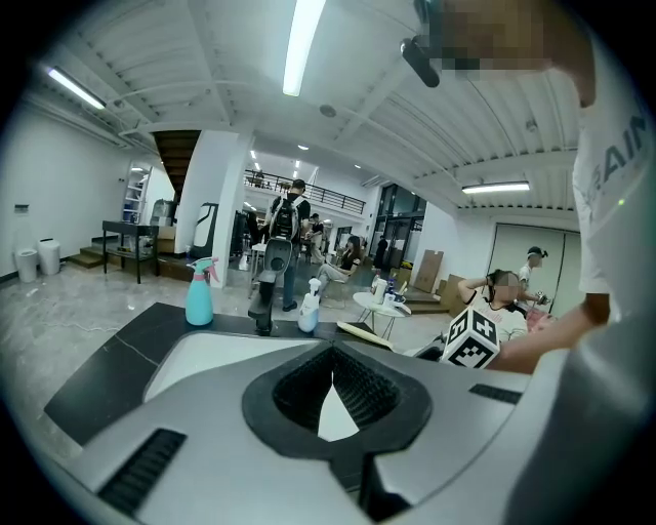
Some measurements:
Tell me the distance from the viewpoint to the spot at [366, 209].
201.0 in.

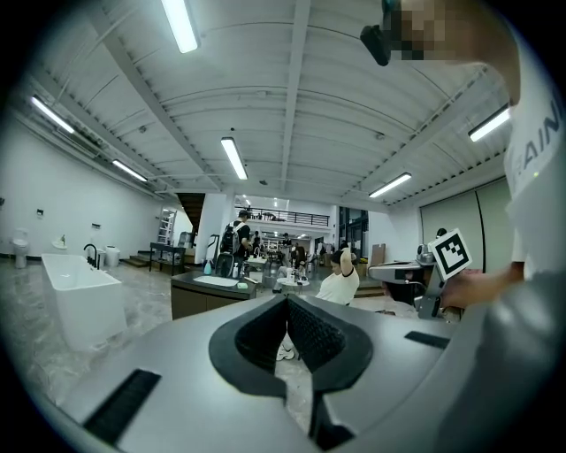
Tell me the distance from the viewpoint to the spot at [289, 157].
93.7 in.

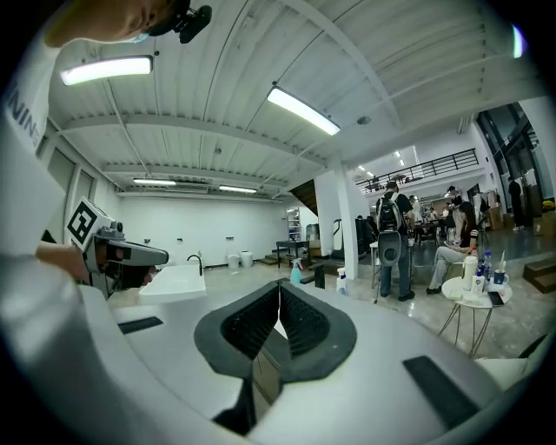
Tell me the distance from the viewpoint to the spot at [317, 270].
26.7 in.

